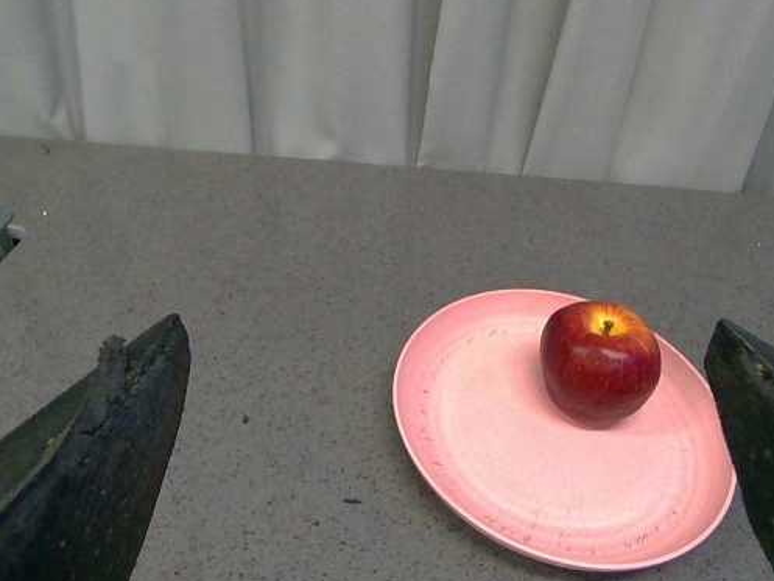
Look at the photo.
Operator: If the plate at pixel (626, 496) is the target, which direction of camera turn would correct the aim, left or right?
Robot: right
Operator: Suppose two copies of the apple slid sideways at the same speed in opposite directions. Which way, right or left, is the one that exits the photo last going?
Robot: left
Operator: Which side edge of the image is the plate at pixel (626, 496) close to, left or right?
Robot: right
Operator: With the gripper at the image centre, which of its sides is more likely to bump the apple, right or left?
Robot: right
